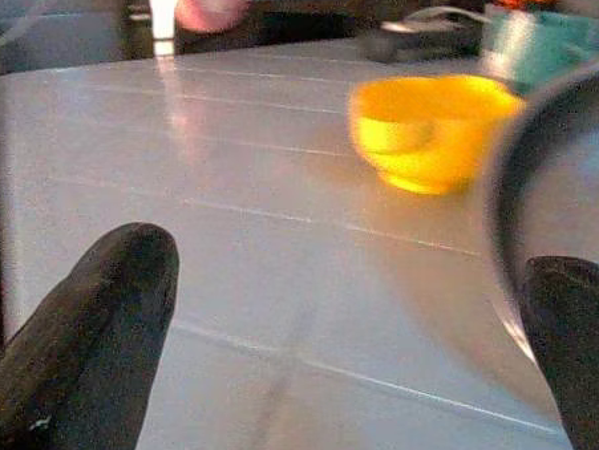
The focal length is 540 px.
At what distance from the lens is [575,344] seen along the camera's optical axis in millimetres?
83

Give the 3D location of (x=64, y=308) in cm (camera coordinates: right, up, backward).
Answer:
(-3.0, -1.1, -7.0)

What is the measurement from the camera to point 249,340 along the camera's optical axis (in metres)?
0.222

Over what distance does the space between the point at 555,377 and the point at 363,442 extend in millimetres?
101

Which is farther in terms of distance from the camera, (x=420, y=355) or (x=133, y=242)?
(x=420, y=355)

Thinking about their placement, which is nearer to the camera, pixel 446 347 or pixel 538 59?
pixel 446 347

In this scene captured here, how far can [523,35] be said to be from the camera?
0.394 meters

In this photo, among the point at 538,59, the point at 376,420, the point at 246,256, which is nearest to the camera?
the point at 376,420

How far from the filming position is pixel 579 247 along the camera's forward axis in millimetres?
218

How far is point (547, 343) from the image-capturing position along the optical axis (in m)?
0.092

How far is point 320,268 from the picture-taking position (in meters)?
0.271

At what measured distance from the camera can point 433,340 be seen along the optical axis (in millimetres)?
220

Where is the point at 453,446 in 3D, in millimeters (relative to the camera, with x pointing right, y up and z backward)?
(51, -73, -173)

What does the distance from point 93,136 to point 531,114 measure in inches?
14.07

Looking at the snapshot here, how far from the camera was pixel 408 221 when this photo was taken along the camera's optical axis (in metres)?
0.313

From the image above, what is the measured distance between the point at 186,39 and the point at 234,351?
0.635 meters

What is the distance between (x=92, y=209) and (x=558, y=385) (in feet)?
0.990

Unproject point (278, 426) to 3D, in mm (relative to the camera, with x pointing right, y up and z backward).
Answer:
(-7, -69, -182)

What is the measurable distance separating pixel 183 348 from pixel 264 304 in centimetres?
4.2

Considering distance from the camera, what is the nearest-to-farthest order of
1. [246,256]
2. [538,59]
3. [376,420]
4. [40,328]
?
[40,328]
[376,420]
[246,256]
[538,59]

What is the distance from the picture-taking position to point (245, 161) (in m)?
0.400

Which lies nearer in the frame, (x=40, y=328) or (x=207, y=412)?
(x=40, y=328)

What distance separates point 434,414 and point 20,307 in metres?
0.190
